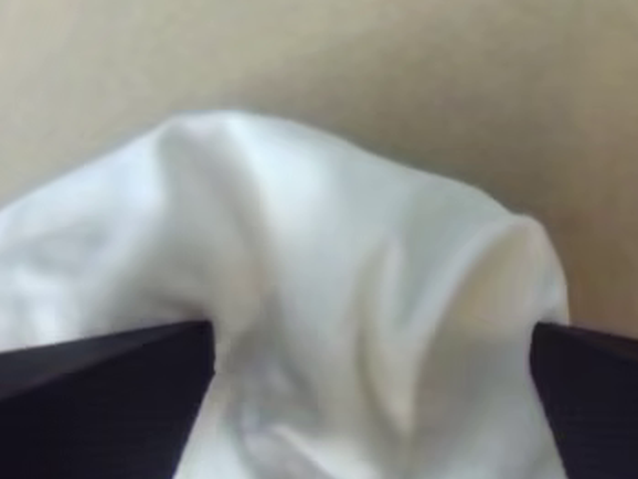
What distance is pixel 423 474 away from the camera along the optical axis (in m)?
0.14

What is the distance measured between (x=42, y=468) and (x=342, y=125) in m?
0.13

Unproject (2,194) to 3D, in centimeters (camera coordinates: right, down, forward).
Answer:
(-12.5, -1.5, 22.5)

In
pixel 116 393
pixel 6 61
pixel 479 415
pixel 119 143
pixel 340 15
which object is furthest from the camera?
pixel 6 61

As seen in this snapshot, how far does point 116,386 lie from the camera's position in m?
0.08

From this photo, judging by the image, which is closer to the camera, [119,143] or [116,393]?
[116,393]

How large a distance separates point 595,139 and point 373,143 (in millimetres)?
59

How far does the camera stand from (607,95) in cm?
14.4

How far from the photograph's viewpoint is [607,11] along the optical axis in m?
0.14

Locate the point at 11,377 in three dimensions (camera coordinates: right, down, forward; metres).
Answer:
(-0.037, 0.017, 0.068)

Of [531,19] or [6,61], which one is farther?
[6,61]

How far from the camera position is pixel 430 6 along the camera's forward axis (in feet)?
0.53

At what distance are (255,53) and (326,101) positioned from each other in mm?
29

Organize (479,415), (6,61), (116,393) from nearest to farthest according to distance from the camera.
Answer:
(116,393) < (479,415) < (6,61)

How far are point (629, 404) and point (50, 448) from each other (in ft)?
0.25

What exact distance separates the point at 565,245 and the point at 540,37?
0.06 metres

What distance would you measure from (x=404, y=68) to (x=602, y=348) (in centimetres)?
10.3

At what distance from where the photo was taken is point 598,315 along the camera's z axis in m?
0.14

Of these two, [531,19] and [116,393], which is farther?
[531,19]

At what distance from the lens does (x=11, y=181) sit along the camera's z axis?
0.22 meters

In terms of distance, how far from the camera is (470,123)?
6.20 inches

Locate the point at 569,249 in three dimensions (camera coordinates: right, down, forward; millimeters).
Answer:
(62, 3, 148)

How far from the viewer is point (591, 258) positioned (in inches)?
5.73
